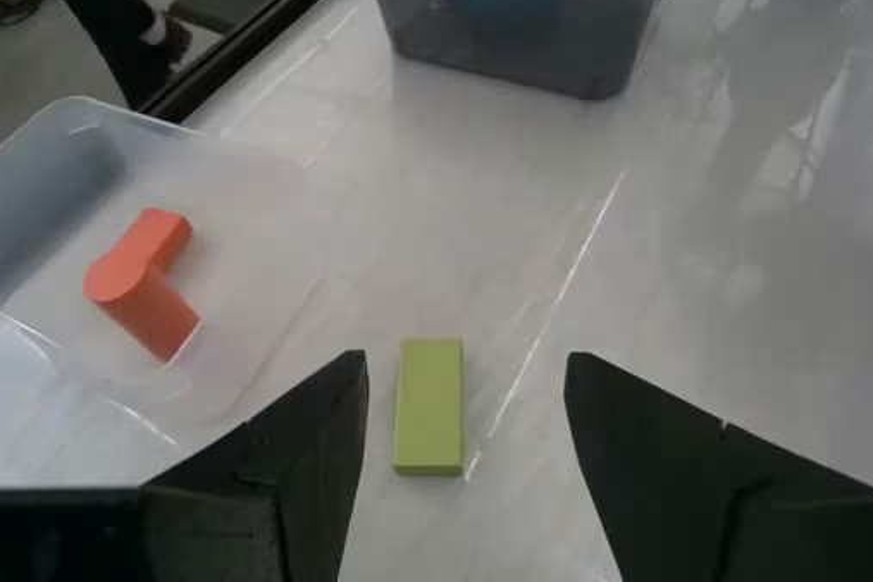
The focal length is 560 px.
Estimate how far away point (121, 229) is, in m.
0.35
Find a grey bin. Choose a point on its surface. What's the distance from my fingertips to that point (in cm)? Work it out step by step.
Where the fingertips would meet: at (469, 374), depth ≈ 11.0 cm
Grey bin: at (541, 24), depth ≈ 33.9 cm
Ahead = object depth - fingertip depth = 33.9 - 11.0 = 22.9 cm
Right of the fingertips ≈ 6.5 cm
Down from the fingertips ≈ -17.3 cm
Total distance = √(ahead² + right² + down²) = √(22.9² + 6.5² + (-17.3)²) = 29.4 cm
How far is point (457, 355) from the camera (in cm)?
25.7
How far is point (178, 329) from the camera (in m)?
0.28
